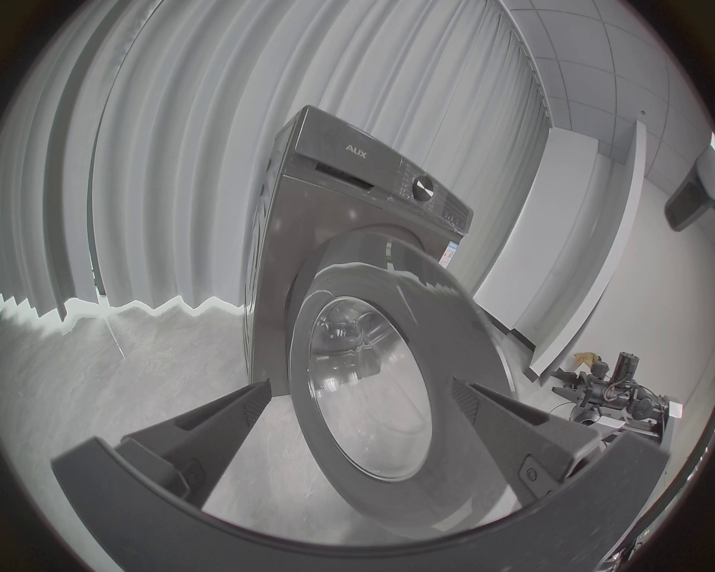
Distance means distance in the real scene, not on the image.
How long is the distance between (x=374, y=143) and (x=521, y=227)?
2.83m

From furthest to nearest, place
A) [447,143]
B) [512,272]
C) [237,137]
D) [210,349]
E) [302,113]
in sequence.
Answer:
[512,272] > [447,143] > [210,349] > [237,137] > [302,113]

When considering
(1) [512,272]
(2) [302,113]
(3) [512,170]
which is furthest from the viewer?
(1) [512,272]

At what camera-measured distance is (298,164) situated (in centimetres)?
27.6

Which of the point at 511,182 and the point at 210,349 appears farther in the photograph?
the point at 511,182

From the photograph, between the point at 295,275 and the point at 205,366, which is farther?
the point at 205,366

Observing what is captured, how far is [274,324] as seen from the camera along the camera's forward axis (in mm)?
434

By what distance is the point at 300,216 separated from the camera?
0.33 m

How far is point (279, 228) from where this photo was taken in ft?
1.07

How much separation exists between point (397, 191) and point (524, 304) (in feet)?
8.86

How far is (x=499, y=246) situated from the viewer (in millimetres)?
2204

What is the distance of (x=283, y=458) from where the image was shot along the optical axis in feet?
1.48

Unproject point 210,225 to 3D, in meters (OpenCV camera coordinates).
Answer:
(-0.599, -0.249, 0.657)

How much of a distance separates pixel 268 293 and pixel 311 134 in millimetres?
308

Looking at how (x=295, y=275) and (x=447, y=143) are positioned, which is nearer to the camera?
(x=295, y=275)

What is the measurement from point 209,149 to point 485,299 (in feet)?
10.26

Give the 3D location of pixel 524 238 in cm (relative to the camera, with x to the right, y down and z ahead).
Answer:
(223.3, -62.9, 201.9)

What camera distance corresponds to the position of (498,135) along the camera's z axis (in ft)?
3.65

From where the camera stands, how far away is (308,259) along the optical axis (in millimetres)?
378

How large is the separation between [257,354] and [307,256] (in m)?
0.30

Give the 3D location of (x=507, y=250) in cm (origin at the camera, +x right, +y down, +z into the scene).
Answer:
(206.0, -47.9, 219.9)

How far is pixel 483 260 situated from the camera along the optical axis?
2.09 m

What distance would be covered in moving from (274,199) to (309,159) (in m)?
0.09
